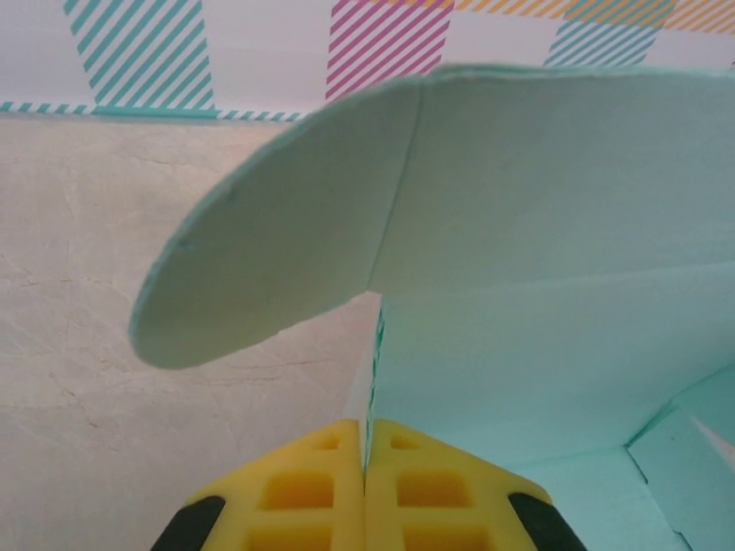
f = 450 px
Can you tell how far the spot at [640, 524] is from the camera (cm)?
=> Maybe 18.6cm.
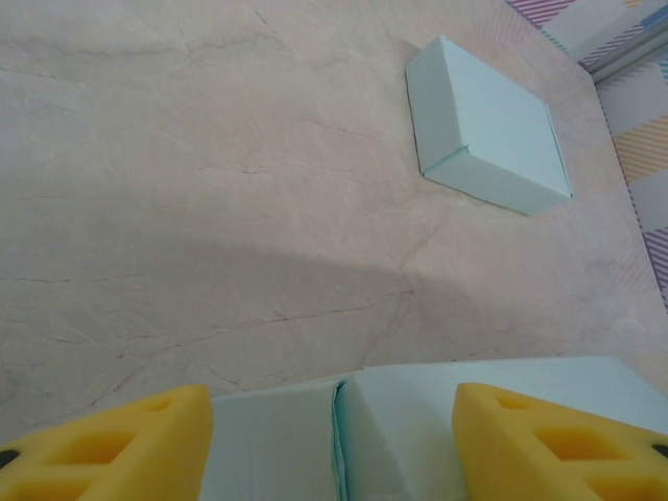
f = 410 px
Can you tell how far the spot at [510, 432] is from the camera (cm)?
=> Maybe 6.8cm.
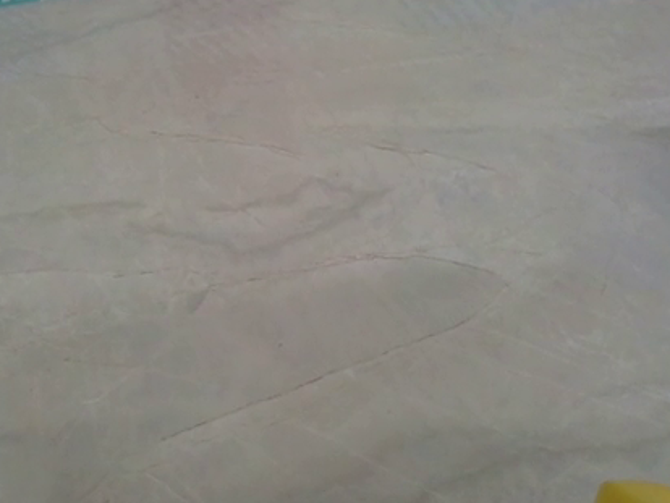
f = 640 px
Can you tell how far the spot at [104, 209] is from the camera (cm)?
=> Maybe 25.2cm.
